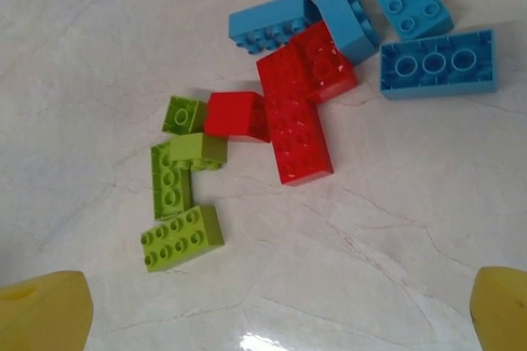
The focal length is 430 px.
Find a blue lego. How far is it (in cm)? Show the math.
Pixel: (456, 64)
Opposite edges: (382, 72), (494, 60)
Size in pixels = sqrt((494 - 382)^2 + (72 - 60)^2) = 113 px
Actual size: about 6.3 cm
Distance = focal length * actual size / size in pixels = 430 * 6.3 / 113 = 24.0 cm
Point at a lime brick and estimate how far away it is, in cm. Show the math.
Pixel: (189, 234)
Opposite edges: (171, 218), (189, 258)
Size in pixels = sqrt((189 - 171)^2 + (258 - 218)^2) = 44 px
Actual size: about 3.3 cm
Distance = focal length * actual size / size in pixels = 430 * 3.3 / 44 = 32.2 cm
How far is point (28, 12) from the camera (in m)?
0.55
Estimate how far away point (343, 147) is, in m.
0.29
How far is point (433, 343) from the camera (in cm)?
23.6
